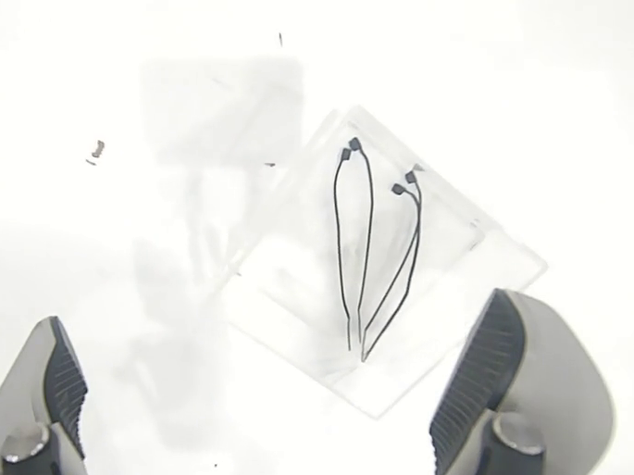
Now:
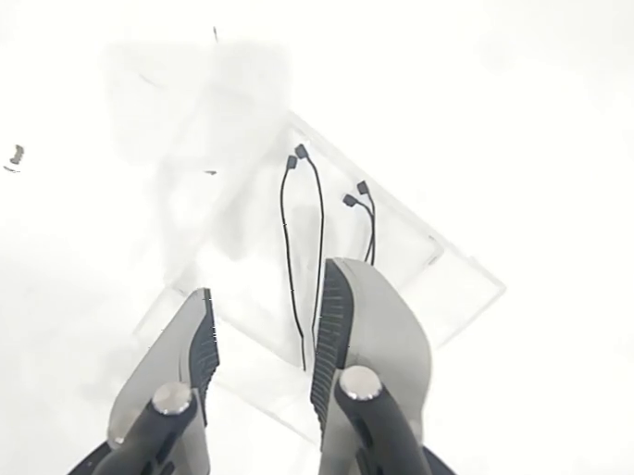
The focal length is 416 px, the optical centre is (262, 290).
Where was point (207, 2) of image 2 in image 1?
[274, 10]
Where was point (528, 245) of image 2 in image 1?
[569, 233]
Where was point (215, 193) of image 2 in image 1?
[274, 183]
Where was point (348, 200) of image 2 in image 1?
[396, 189]
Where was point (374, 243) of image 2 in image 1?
[419, 228]
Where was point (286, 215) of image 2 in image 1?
[338, 204]
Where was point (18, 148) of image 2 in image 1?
[100, 143]
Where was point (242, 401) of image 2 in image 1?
[289, 381]
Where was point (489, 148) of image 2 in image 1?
[531, 140]
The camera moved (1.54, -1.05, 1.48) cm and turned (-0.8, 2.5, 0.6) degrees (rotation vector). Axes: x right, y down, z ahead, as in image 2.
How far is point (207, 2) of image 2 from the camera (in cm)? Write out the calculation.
Same point in image 1: (274, 10)
Lens distortion: small
With the camera's turn undone = (274, 10) rotated by (0.8, -2.5, -0.6) degrees = (253, 2)
Parallax in x = 253 - 207 = 46 px
Pixels from centre = 253 - 262 = -9 px
Depth = (focal length · move right - pixels from centre · move ahead) / parallax = (416 · 1.54 - (-9) · 1.48) / 46 = (640.64 - (-13.32)) / 46 = 653.96 / 46 = 14.2 cm
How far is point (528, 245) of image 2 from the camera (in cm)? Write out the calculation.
Same point in image 1: (569, 233)
Lens distortion: small
With the camera's turn undone = (569, 233) rotated by (0.8, -2.5, -0.6) degrees = (542, 226)
Parallax in y = 226 - 245 = -19 px
Pixels from centre = 226 - 290 = -64 px
Depth = (focal length · move down - pixels from centre · move ahead) / parallax = (416 · (-1.05) - (-64) · 1.48) / (-19) = (-436.8 - (-94.72)) / (-19) = -342.08 / (-19) = 18.0 cm
